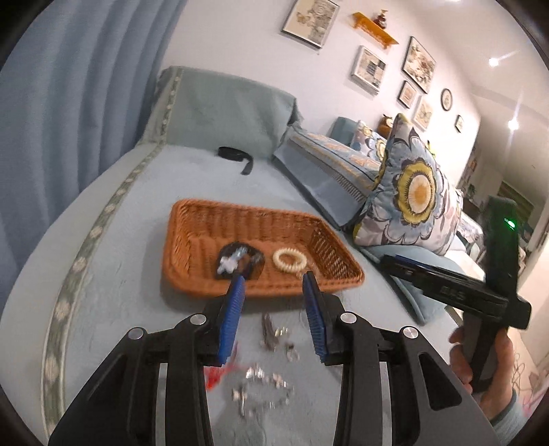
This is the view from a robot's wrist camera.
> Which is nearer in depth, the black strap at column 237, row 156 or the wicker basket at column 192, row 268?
The wicker basket
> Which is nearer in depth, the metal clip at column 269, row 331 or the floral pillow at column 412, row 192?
The metal clip
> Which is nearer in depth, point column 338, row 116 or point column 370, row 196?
Point column 370, row 196
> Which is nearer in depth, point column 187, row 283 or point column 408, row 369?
Point column 408, row 369
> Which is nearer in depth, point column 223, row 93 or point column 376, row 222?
Point column 376, row 222
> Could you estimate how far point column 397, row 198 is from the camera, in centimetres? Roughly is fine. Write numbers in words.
Forty-seven centimetres
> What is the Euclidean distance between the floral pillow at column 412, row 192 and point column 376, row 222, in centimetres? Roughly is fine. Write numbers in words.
Thirteen centimetres
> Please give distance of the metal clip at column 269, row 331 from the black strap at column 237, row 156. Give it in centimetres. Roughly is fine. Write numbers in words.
Ninety centimetres
